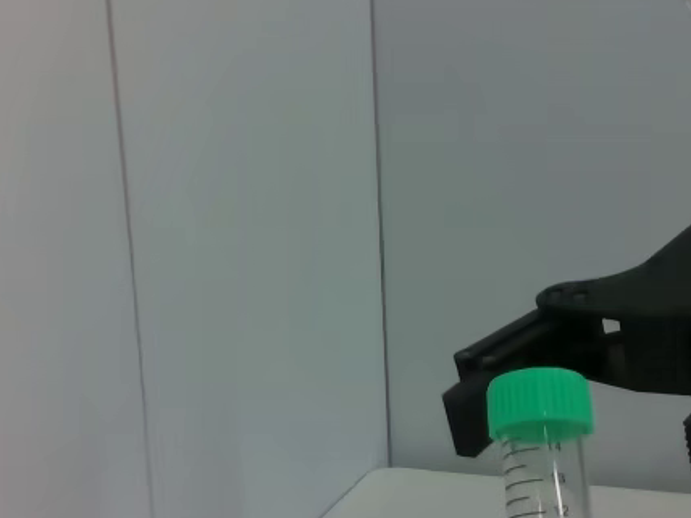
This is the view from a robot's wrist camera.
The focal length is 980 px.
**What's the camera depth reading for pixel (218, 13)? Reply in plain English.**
I'd estimate 0.632 m.

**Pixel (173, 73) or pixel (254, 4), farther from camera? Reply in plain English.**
Pixel (254, 4) is further.

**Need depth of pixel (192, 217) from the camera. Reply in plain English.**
Its depth is about 0.605 m.

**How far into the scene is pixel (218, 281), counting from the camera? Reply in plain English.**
That's 0.636 m.

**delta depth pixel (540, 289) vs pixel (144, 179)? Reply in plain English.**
Something like 0.305 m.

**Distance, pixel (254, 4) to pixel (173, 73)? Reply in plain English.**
I'd say 0.118 m.

